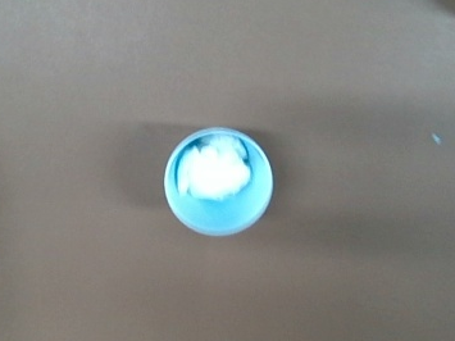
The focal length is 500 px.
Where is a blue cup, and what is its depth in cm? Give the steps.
Pixel: (217, 171)
Edge pixels: (164, 181), (272, 181)
Apparent size = 272 - 164 = 108 px
Real size ≈ 8.3 cm
Depth = focal length * real size / apparent size = 500 * 8.3 / 108 = 38.4 cm
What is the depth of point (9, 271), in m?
0.471
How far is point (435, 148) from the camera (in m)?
0.421
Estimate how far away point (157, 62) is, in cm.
41.4
